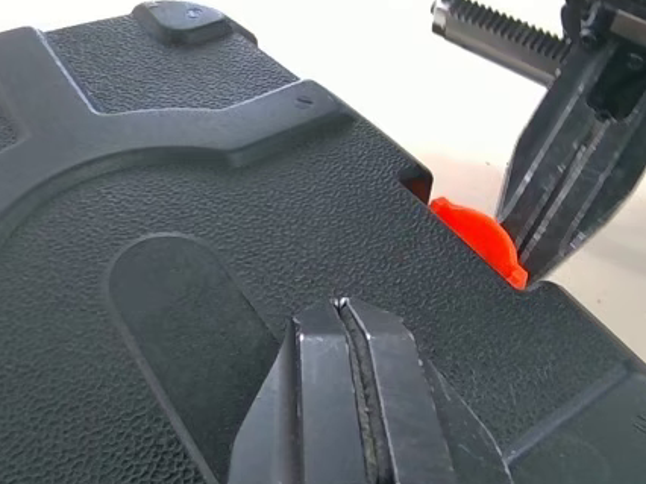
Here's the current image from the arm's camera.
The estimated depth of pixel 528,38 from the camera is 18.5 cm.
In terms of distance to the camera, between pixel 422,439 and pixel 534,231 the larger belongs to pixel 534,231.
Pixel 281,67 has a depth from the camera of 17.5 cm.
